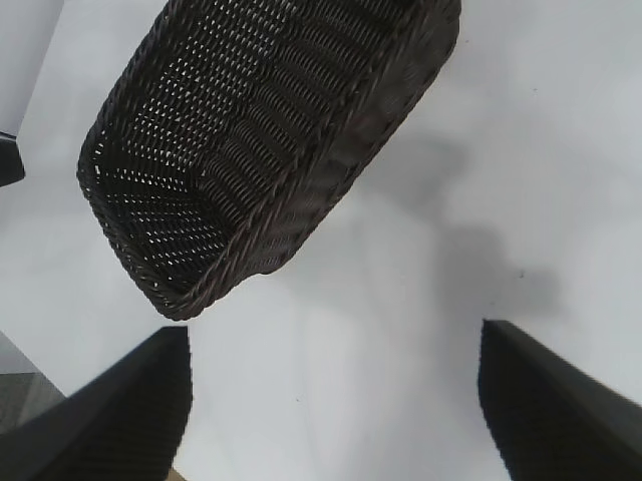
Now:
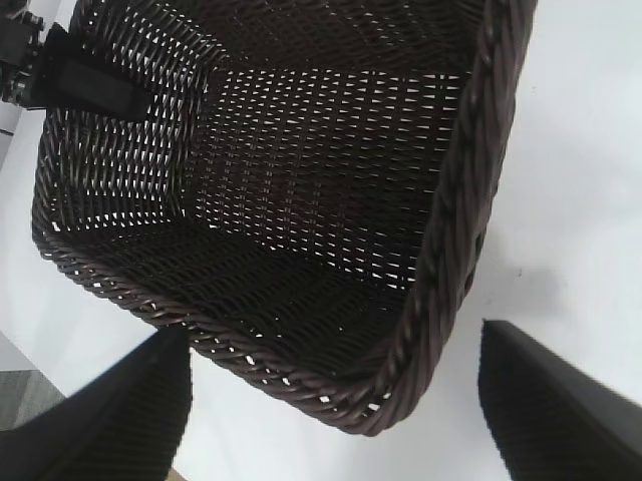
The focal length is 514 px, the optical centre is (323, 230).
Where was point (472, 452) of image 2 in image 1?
[474, 453]
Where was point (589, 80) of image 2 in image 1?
[590, 83]
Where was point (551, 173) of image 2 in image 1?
[552, 175]
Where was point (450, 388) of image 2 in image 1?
[452, 389]
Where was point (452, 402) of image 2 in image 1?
[454, 403]
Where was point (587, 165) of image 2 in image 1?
[588, 168]
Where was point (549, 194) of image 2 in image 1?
[550, 196]
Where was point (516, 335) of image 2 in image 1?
on the gripper
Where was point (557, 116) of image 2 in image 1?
[558, 119]
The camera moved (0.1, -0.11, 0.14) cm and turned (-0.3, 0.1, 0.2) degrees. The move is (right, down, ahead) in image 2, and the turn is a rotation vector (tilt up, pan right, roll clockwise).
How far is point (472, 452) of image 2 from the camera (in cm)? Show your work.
Match in image 1: (474, 453)
Lens distortion: small
Without the rotation = (474, 453) rotated by (0.3, -0.1, -0.2) degrees = (473, 449)
Parallax in y = 449 - 452 = -3 px, too small to triangulate
Depth by eye ≈ 29.0 cm
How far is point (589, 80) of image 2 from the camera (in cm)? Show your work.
Match in image 1: (590, 83)
Lens distortion: small
Without the rotation = (590, 83) rotated by (0.3, -0.1, -0.2) degrees = (589, 79)
Parallax in y = 79 - 80 = -1 px, too small to triangulate
Depth by eye ≈ 28.8 cm
